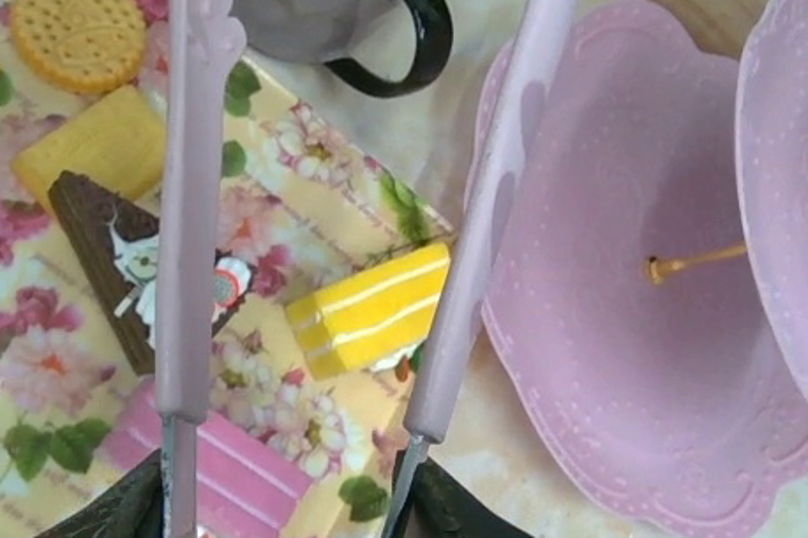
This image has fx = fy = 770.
Panning which way, right or left, would be a mistake if you want the brown slice @ (103, 242) centred in the shot?
Answer: Right
Pulling the brown slice @ (103, 242) to centre it in the picture: is the trailing edge its left or right side?
Answer: Left
